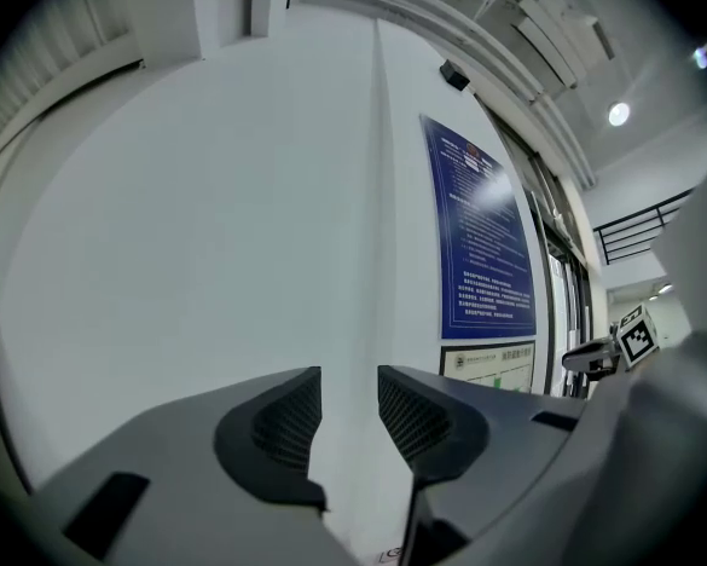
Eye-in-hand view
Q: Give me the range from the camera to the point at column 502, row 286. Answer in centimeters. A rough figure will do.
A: 27 centimeters
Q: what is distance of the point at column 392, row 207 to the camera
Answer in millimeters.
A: 228 millimeters
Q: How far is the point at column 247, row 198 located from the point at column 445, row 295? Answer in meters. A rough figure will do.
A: 0.27 meters
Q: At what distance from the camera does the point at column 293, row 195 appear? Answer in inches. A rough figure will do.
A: 8 inches
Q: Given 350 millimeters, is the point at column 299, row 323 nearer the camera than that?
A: yes
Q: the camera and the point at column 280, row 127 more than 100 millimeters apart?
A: yes
